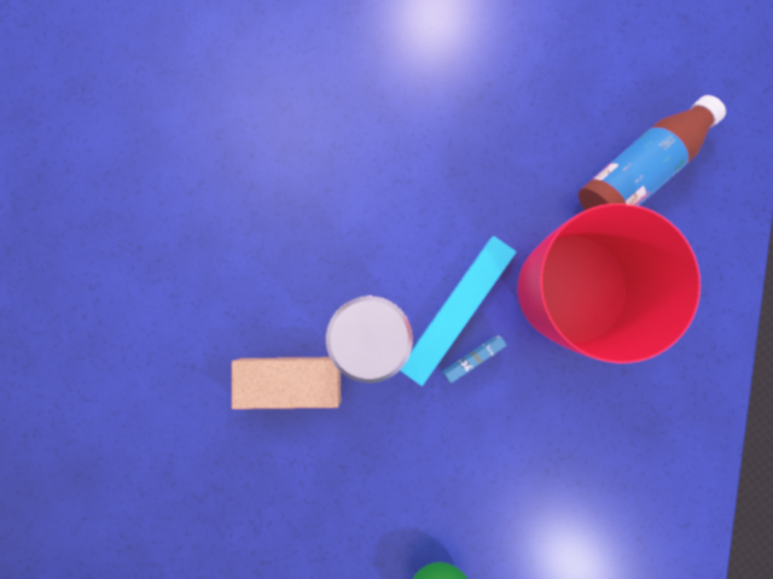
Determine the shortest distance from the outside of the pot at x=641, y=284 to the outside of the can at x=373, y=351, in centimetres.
11
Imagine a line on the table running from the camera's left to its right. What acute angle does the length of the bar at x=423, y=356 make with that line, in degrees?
55
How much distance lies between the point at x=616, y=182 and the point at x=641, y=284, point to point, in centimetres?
10
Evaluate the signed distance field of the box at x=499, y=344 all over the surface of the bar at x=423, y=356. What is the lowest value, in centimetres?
1
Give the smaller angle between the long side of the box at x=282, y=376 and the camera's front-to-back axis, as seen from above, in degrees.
87
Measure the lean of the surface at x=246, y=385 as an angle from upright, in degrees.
90
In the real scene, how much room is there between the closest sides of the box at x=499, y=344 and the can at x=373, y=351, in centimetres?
5
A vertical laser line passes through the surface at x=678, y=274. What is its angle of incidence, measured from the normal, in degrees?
87
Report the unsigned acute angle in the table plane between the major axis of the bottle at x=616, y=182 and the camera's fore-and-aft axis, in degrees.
47
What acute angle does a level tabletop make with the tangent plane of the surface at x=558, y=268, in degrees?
0
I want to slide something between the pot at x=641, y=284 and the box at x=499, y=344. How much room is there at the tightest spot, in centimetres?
3
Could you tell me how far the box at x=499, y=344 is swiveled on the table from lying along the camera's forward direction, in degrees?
54
